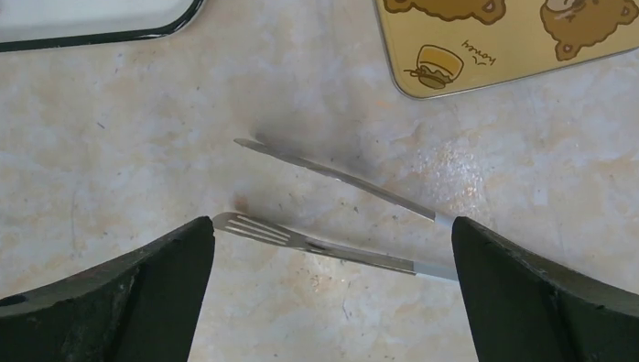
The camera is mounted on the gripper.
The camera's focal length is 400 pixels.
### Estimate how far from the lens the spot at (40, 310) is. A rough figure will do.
around 0.07 meters

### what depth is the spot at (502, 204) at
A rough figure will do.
around 0.28 meters

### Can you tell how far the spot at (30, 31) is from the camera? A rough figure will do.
around 0.31 meters

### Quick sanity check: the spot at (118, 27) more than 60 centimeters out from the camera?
no

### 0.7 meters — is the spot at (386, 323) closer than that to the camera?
yes

